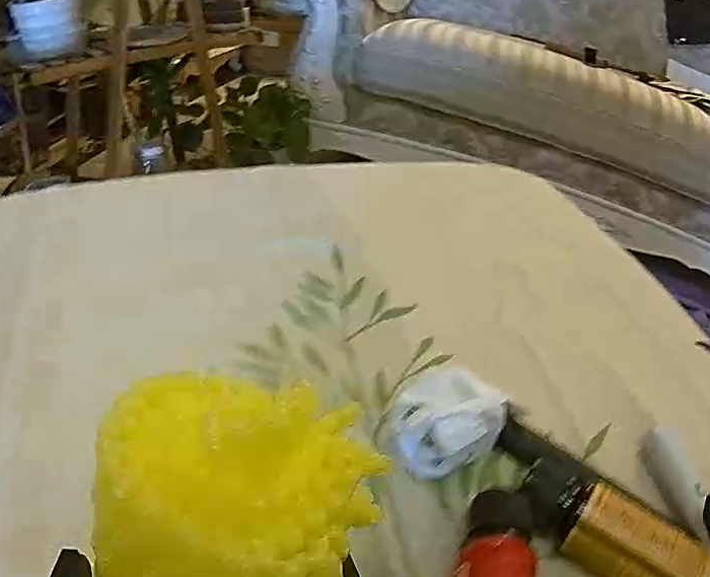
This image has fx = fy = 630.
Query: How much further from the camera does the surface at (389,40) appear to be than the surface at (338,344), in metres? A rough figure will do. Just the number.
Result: 1.3
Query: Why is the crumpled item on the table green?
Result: The crumpled item on the table is white, not green.
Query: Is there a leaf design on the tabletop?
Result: Yes, there is.
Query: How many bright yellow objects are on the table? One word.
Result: One
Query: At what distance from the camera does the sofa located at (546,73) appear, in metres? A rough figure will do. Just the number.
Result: 1.5
